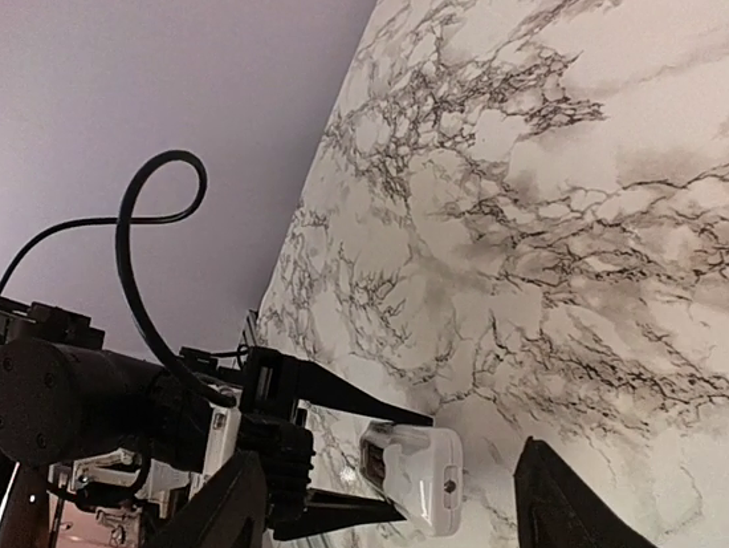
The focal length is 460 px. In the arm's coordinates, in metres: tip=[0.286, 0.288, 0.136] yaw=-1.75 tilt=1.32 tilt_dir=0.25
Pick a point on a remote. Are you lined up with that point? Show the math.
Remote: pixel (415, 474)
Spot straight below the gripper: (654, 459)
Gap right in the picture ~ -0.078 m
Gap up in the picture ~ 0.009 m (measured parallel to the ground, though from here the point appears below the landing spot)
Picture right, in the arm's axes = (cos(yaw), sin(yaw)) = (cos(-1.75), sin(-1.75)) = (-0.178, -0.984)
Picture up, in the arm's axes = (-sin(yaw), cos(yaw)) = (0.984, -0.178)
Move = gap right * picture right + gap up * picture up = -0.078 * (-0.178, -0.984) + 0.009 * (0.984, -0.178) = (0.023, 0.075) m
New position = tip + move = (0.286, 0.288) + (0.023, 0.075) = (0.309, 0.363) m
Length of the move = sqrt(0.023**2 + 0.075**2) = 0.078 m
Lined up (within 0.02 m)? 0.078 >= 0.02, so no
